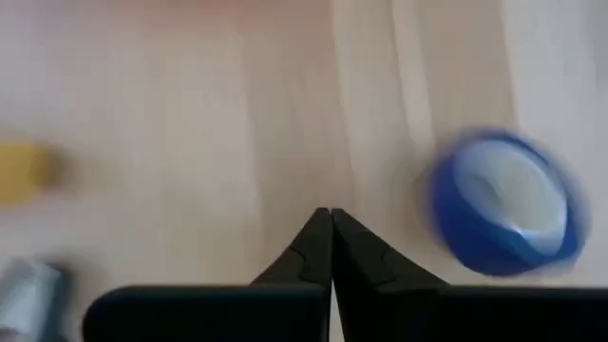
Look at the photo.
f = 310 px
> At what distance from the camera does the spot at x=151, y=148 appear? I need it in inches.
6.2
> How far is it from the spot at x=316, y=22 over to the spot at x=151, y=148? I need it in inches.
4.3
> Give me the depth of the spot at x=43, y=241. I need it in inches.
5.9
> What distance separates the spot at x=179, y=243 from the camera? I need it in inches.
6.1
> I'd like the distance from the camera to the spot at x=440, y=41. I need it in inches.
6.7
